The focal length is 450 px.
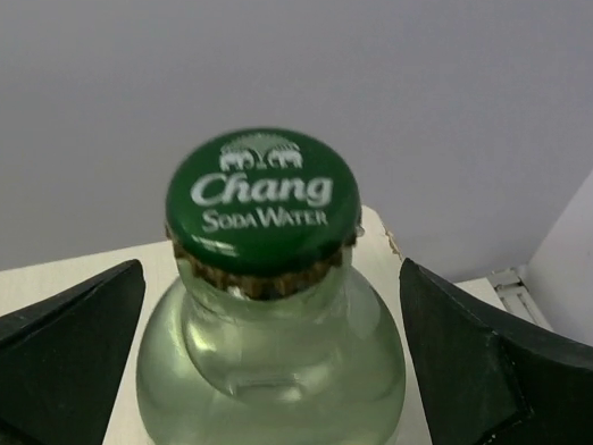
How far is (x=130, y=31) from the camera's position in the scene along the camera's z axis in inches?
11.57

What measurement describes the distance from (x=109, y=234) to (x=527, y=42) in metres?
0.417

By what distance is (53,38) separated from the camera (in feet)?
0.936

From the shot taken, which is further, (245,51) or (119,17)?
(245,51)

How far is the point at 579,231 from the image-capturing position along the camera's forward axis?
22.82 inches

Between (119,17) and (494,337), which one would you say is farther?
(119,17)

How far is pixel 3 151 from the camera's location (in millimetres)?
338

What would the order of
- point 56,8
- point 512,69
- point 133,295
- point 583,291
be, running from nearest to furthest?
point 133,295, point 56,8, point 512,69, point 583,291

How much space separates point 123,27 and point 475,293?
1.865 feet

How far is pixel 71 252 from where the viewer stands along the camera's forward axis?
17.23 inches

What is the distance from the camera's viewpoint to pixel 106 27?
0.288 metres

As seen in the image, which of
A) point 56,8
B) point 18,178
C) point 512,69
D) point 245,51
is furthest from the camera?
point 512,69

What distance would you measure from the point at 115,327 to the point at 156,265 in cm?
12.6

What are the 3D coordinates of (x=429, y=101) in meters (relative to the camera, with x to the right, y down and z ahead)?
(0.120, -0.109, 0.403)

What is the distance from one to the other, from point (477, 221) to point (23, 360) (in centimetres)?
56.5

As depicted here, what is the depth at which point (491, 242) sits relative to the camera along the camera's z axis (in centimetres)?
61.7

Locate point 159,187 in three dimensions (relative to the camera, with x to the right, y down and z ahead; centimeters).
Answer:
(-12.5, -3.2, 40.3)

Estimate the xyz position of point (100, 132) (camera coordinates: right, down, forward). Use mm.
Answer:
(-155, -71, 346)

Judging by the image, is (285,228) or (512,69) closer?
(285,228)

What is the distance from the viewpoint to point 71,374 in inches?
3.92

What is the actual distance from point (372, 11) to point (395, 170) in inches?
6.96

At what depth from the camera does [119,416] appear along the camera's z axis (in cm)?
19.6

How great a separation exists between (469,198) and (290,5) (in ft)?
1.072
